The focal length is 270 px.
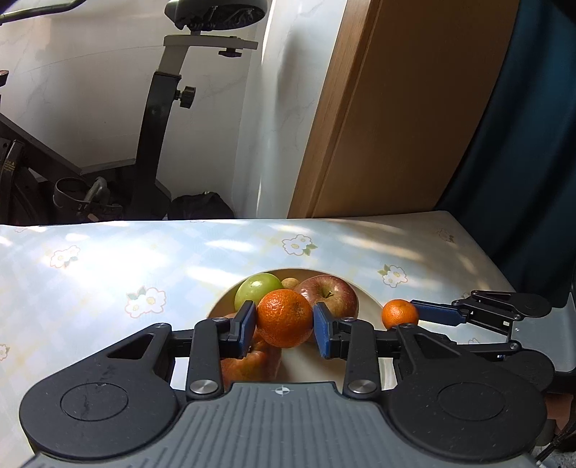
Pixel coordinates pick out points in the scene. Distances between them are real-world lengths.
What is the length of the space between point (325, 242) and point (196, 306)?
19.3cm

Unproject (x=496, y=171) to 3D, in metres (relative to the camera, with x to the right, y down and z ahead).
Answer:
(0.451, -0.152, 0.421)

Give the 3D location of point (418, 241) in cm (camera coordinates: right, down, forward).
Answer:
(22.9, -0.3, 41.5)

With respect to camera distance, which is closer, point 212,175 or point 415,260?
point 415,260

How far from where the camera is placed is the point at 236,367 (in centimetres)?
16.9

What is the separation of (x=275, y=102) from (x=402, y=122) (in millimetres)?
313

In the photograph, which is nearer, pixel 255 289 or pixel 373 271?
pixel 255 289

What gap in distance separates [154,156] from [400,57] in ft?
1.84

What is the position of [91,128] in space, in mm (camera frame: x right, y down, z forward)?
(-648, -388, 676)

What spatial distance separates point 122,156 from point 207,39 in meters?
0.56

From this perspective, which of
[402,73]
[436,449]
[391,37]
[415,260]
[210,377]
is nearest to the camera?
[436,449]

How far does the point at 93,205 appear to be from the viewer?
0.40 m

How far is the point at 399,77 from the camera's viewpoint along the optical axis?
0.28 metres

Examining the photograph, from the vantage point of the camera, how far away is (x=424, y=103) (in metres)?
0.33

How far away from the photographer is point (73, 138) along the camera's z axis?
0.66 m

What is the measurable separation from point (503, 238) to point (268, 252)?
513 millimetres

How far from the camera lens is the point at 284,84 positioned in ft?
1.60

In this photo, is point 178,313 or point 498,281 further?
point 498,281

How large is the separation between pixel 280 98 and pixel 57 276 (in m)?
0.52

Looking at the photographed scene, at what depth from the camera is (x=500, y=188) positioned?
1.387 ft

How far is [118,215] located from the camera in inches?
17.64

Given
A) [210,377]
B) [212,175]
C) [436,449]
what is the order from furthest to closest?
[212,175], [210,377], [436,449]

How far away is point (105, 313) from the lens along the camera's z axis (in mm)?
222
